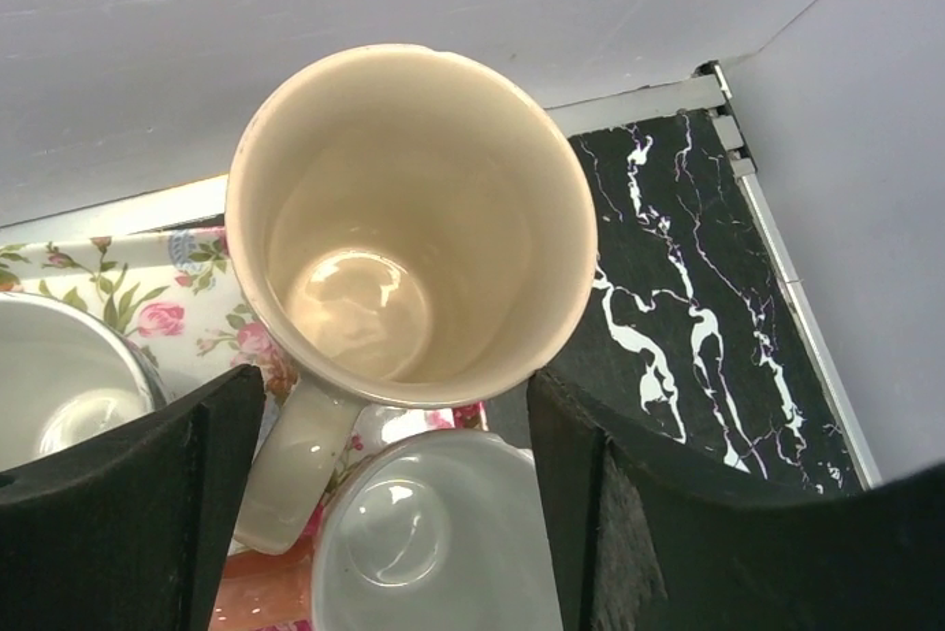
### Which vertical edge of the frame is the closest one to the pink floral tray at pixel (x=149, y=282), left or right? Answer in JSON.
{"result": "left"}

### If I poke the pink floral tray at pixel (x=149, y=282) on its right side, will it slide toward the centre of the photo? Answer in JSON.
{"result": "no"}

